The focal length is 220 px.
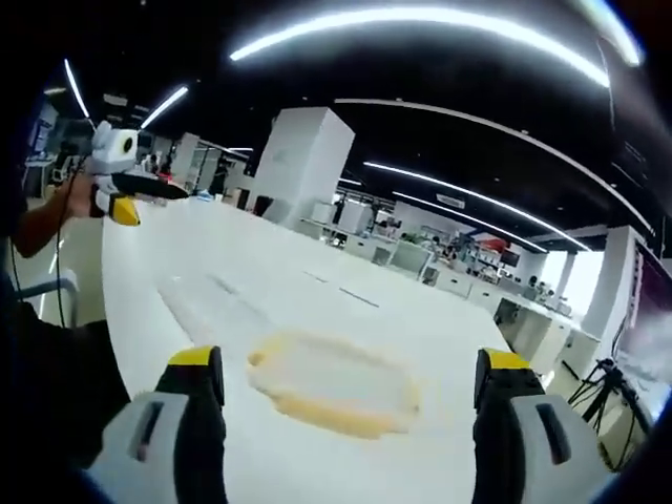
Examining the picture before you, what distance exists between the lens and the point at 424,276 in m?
2.397

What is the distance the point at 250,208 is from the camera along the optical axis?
3.536m

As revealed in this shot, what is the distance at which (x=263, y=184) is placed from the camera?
3.418 m

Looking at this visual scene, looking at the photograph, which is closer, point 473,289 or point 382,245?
point 473,289

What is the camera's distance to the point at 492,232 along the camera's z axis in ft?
14.957

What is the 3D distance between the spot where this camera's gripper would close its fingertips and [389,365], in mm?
242

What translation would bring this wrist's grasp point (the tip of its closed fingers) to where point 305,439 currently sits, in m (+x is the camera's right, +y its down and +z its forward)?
(-0.053, 0.121, 0.027)

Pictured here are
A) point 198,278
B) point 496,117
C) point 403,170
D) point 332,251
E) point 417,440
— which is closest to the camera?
point 417,440

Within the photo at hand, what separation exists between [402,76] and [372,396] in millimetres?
2899

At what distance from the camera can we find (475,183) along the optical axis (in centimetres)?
393.3

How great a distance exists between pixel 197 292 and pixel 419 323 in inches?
20.68

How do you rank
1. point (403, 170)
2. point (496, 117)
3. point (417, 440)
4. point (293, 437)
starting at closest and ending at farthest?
point (293, 437) → point (417, 440) → point (496, 117) → point (403, 170)

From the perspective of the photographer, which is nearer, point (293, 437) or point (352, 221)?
point (293, 437)

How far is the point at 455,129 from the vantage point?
2.606 m

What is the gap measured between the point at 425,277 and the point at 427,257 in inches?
10.87

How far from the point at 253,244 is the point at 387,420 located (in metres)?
0.761

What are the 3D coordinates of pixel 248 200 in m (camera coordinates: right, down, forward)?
(-1.774, -0.990, 3.563)

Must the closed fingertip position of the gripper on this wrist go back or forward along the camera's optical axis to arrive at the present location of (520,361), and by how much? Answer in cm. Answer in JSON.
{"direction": "back", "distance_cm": 5.3}

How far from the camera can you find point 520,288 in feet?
10.047

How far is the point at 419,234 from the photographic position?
5.134 m

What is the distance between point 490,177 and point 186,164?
7490mm

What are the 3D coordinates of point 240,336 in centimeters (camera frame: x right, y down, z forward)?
(-15.5, 11.6, 27.8)

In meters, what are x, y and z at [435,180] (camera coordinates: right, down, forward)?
(1.953, -1.705, 4.518)

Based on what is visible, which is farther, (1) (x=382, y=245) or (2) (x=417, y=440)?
(1) (x=382, y=245)

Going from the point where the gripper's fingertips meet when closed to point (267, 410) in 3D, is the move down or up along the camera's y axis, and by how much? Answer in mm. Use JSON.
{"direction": "down", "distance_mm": 103}

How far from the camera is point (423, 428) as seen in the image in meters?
0.198

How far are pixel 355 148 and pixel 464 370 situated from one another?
5.002 metres
